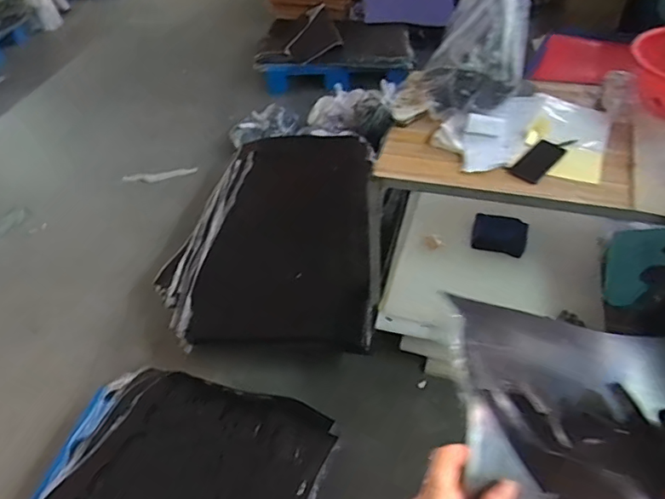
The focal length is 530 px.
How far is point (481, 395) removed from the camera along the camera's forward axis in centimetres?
44.6

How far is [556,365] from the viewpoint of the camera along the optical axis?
536 millimetres

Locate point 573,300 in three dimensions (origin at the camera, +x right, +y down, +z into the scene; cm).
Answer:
(76.5, 16.1, 168.5)

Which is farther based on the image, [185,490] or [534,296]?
[534,296]

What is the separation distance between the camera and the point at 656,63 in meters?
1.285

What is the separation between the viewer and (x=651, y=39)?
52.65 inches

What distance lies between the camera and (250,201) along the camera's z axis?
1756mm

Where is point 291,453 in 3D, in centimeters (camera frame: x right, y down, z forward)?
(-10.2, 50.7, 131.9)

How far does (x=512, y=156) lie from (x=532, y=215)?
0.352m

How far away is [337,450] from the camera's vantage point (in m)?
1.339

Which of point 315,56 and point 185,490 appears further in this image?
point 315,56

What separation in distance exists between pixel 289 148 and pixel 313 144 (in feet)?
0.383

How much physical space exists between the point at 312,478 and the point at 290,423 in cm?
15.3

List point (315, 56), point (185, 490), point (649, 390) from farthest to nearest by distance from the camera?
1. point (315, 56)
2. point (185, 490)
3. point (649, 390)

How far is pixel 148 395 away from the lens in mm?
1390

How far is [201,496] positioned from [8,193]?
1.885 meters

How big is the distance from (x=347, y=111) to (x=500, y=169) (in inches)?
53.03

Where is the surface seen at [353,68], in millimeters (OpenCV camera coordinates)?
(113, -963, 2824)

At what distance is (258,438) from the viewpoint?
133.9 cm

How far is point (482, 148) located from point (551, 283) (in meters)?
0.614

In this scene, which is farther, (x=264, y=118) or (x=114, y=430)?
(x=264, y=118)

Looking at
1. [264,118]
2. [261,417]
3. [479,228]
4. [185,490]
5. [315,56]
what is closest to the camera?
[185,490]

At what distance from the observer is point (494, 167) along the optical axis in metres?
1.279
